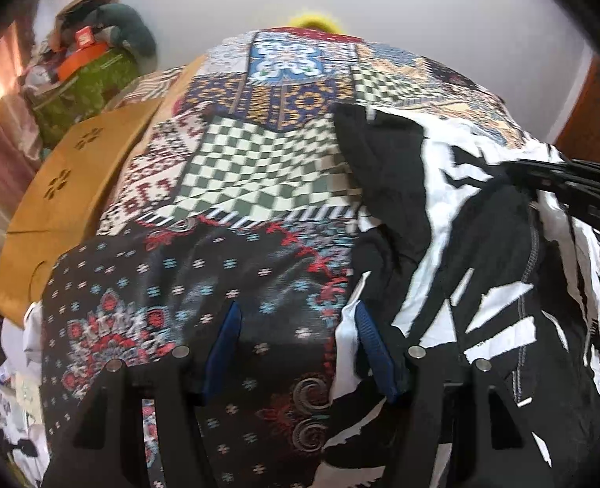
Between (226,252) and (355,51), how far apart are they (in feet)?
1.684

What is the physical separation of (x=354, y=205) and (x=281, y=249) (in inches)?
2.34

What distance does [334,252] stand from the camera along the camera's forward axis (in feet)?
0.464

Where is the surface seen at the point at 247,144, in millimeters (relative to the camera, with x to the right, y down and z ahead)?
(-66, -125, 281)

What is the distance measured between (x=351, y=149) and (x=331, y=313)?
10.9 centimetres

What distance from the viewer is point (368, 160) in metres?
0.145

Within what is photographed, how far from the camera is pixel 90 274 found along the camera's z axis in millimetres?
121

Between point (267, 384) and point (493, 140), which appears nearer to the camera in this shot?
point (267, 384)

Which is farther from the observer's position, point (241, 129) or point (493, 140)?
point (241, 129)

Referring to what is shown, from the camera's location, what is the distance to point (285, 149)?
0.275m

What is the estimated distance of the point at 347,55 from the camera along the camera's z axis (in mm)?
387

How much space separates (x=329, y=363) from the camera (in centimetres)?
10.7

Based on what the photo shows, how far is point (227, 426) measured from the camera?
0.097m

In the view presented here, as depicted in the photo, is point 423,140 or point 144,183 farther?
point 144,183

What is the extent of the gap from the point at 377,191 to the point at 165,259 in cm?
14.0

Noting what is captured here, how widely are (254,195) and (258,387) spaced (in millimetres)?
141

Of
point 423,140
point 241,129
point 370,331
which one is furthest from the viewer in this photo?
point 241,129

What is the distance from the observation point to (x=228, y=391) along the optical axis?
4.13 inches

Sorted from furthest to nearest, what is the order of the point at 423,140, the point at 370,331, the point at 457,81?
1. the point at 457,81
2. the point at 423,140
3. the point at 370,331

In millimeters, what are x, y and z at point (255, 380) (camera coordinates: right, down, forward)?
(-22, 69, 106)

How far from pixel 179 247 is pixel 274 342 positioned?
0.290ft

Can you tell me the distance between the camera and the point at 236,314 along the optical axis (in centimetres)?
10.7

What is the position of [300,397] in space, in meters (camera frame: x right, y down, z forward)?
(0.000, 0.075, 0.101)
